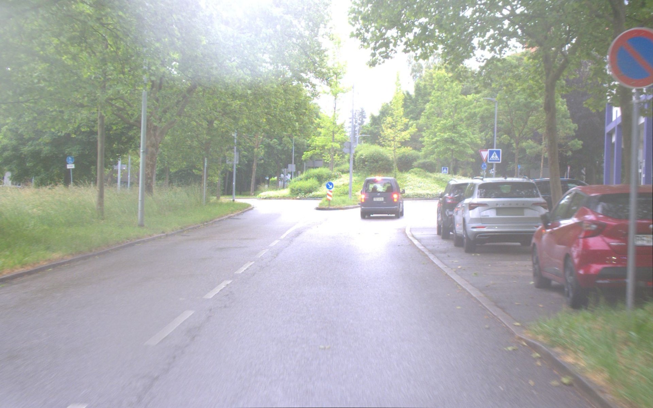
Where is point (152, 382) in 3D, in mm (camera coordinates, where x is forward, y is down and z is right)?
(8831, 1373, -1304)

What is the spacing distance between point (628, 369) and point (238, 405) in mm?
2770

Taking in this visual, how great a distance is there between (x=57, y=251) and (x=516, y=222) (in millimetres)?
9244

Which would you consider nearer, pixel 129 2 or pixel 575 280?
pixel 575 280

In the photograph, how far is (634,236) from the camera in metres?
13.0

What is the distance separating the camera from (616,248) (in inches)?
519

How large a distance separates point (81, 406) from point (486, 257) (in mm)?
15430

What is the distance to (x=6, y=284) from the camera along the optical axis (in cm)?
1757

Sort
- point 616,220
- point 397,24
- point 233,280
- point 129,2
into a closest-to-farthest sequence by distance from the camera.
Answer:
point 616,220
point 233,280
point 129,2
point 397,24

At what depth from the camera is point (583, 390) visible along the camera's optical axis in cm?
831

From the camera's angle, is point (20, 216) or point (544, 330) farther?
point (20, 216)

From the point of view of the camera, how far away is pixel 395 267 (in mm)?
20437

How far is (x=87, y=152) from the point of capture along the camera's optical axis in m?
61.5

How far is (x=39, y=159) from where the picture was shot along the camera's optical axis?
63.5 metres

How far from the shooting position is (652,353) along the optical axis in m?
8.87

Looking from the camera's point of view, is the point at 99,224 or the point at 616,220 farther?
the point at 99,224

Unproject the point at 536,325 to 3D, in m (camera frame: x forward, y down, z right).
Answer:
(11.25, 1.21, 2.04)

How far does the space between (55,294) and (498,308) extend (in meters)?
5.98

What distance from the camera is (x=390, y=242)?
1132 inches

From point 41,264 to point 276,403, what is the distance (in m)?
13.1

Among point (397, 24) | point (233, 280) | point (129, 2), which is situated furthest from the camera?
point (397, 24)

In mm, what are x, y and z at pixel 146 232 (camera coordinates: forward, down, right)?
(30361, 844, -4630)

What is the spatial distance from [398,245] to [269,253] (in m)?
3.85
